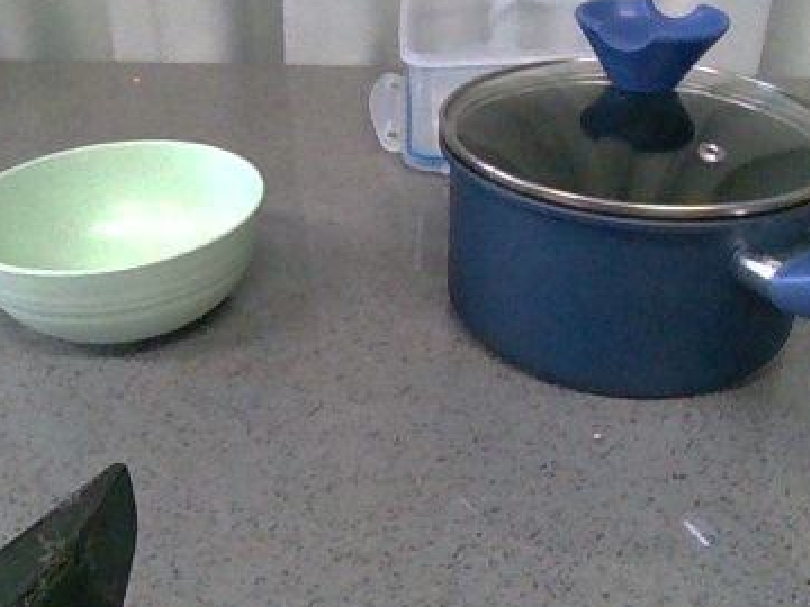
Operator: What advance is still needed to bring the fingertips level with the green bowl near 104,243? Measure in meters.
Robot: Roughly 0.327 m.
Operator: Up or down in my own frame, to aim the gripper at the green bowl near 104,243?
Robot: Down.
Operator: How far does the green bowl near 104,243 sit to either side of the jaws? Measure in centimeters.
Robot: Left 16.5 cm.
